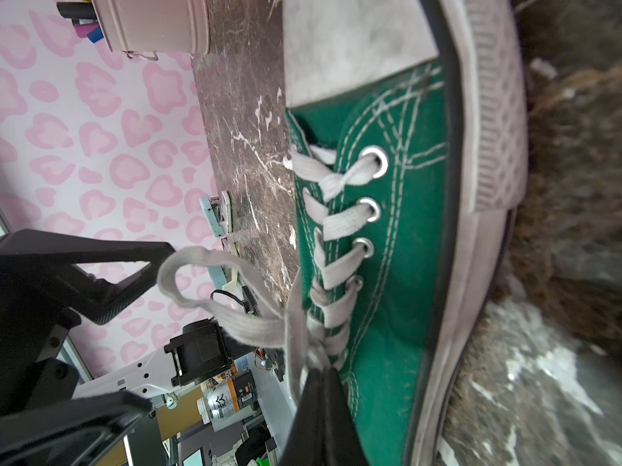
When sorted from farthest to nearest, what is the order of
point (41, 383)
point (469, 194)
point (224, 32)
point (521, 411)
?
point (224, 32) > point (41, 383) > point (521, 411) > point (469, 194)

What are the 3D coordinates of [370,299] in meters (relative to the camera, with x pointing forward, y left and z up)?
(0.112, -0.026, -0.027)

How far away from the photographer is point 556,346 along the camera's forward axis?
0.078 meters

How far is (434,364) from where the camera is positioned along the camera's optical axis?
94mm

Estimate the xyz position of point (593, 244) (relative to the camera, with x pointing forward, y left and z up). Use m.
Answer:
(0.065, -0.074, -0.003)

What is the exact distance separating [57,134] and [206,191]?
282mm

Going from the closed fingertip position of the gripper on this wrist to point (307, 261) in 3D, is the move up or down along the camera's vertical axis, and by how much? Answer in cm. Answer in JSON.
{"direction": "up", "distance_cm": 3.8}

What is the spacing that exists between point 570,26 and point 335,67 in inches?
2.27

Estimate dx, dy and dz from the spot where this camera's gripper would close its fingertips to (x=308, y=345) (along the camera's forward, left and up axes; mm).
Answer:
(1, 4, 13)

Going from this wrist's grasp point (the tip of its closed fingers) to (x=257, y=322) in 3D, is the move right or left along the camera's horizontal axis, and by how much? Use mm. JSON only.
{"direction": "left", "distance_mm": 23}

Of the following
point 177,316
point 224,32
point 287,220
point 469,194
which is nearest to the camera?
point 469,194

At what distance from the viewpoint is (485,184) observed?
0.067m

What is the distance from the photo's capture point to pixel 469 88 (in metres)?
0.061

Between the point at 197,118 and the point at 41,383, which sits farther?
the point at 197,118

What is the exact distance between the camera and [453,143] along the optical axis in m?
0.066

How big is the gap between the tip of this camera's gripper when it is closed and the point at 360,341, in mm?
39

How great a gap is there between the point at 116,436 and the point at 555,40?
0.183 m

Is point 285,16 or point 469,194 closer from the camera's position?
point 469,194

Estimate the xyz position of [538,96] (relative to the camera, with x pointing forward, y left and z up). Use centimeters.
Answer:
(6.8, -6.2, 3.5)

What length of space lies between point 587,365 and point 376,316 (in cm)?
6.6

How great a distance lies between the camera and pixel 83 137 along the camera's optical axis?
0.544 metres

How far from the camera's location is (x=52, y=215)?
0.562m

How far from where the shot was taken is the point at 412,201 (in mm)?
77

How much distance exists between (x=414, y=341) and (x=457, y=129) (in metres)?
0.069

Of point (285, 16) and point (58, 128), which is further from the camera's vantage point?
point (58, 128)

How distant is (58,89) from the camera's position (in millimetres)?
506

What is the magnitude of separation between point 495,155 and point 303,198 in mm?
77
